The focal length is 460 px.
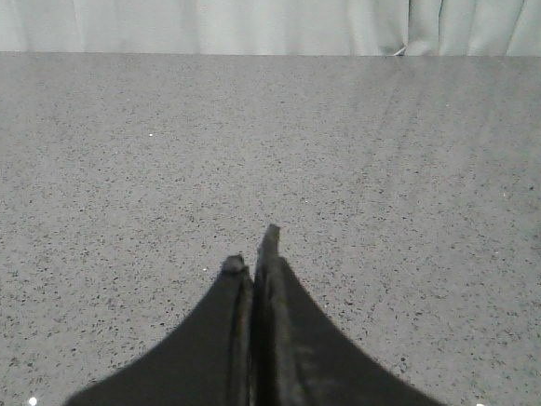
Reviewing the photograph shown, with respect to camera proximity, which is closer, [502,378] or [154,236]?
[502,378]

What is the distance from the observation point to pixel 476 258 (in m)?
0.368

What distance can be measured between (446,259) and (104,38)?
61.0 centimetres

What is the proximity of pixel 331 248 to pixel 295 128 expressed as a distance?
0.684 ft

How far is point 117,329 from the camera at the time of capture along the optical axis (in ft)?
0.981

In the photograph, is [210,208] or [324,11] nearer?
[210,208]

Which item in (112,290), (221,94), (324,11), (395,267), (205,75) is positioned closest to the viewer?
(112,290)

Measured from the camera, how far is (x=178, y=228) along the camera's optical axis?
0.382m

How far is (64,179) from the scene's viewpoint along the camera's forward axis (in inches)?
17.07

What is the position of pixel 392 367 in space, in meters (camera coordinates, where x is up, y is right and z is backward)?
(-0.100, 0.074, -0.286)

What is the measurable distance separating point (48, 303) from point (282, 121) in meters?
0.335

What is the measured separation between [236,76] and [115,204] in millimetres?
330

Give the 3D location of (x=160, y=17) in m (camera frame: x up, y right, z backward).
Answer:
(0.289, -0.171, -0.699)

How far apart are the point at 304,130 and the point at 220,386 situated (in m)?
0.485

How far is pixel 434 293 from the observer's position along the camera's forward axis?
336 millimetres

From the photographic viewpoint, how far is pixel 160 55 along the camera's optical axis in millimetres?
724

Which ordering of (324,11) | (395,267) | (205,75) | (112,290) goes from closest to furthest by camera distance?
(112,290) → (395,267) → (205,75) → (324,11)

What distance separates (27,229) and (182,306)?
0.520ft

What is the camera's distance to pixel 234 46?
0.738 meters

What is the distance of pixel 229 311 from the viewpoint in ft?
0.294

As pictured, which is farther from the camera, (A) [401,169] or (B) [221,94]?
(B) [221,94]

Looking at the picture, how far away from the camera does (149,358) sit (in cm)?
7.1

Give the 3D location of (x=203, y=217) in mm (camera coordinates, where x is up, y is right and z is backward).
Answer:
(-12, -58, -395)
